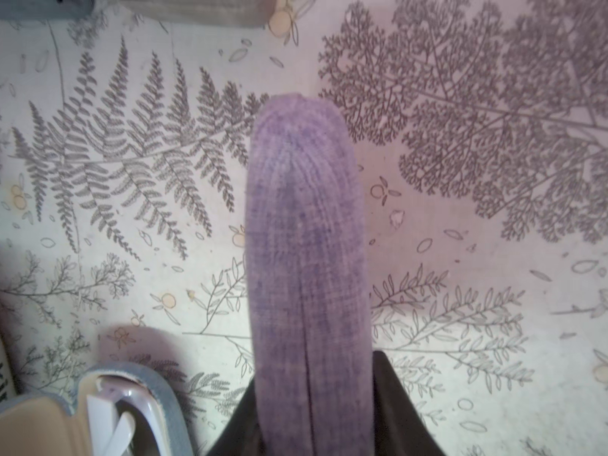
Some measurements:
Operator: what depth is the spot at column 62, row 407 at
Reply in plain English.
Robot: The spot at column 62, row 407 lies at roughly 0.156 m from the camera.
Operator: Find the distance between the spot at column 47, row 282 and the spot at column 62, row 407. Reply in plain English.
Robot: The segment joining the spot at column 47, row 282 and the spot at column 62, row 407 has a length of 0.068 m.
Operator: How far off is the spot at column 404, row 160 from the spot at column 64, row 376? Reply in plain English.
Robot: The Euclidean distance from the spot at column 64, row 376 to the spot at column 404, row 160 measures 0.213 m.
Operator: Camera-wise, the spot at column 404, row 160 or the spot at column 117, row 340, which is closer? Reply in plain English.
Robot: Comparing the spot at column 404, row 160 and the spot at column 117, row 340, the smaller distance from the camera belongs to the spot at column 404, row 160.
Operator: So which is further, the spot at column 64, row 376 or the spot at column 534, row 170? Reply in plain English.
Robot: Of the spot at column 64, row 376 and the spot at column 534, row 170, the more distant from the viewpoint is the spot at column 64, row 376.
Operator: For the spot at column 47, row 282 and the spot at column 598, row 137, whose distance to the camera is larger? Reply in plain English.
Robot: Of the spot at column 47, row 282 and the spot at column 598, row 137, the more distant from the viewpoint is the spot at column 47, row 282.
